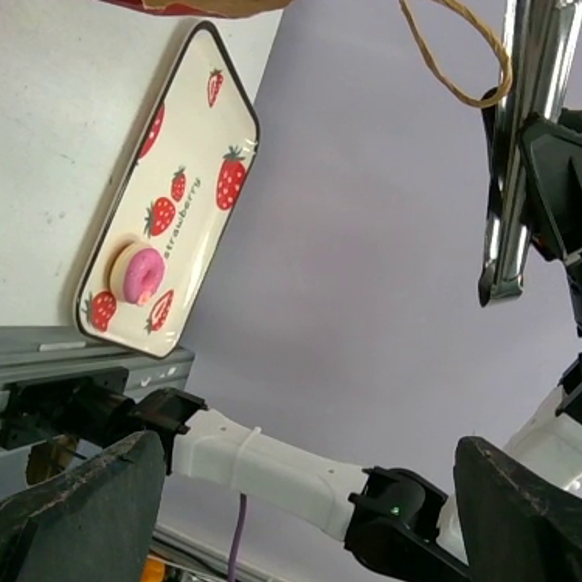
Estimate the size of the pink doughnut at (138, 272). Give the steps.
Actual size: about 6.5 cm
Edges: (124, 300), (151, 246)
Size in pixels = sqrt((151 - 124)^2 + (300 - 246)^2) = 60 px
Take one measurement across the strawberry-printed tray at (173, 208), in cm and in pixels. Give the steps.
Actual size: about 35.9 cm
Edges: (115, 343), (232, 64)
Size in pixels = sqrt((232 - 115)^2 + (343 - 64)^2) = 303 px
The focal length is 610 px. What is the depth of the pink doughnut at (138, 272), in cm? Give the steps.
Distance = focal length * actual size / size in pixels = 610 * 6.5 / 60 = 66.1 cm
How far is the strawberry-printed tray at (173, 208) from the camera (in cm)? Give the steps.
Distance = focal length * actual size / size in pixels = 610 * 35.9 / 303 = 72.3 cm
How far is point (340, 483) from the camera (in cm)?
58.1
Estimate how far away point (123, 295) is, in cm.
65.3
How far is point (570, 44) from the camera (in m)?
0.29
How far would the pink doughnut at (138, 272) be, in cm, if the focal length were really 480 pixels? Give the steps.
Distance = focal length * actual size / size in pixels = 480 * 6.5 / 60 = 52.0 cm
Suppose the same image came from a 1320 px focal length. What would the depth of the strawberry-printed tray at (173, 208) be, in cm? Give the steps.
Distance = focal length * actual size / size in pixels = 1320 * 35.9 / 303 = 156.4 cm
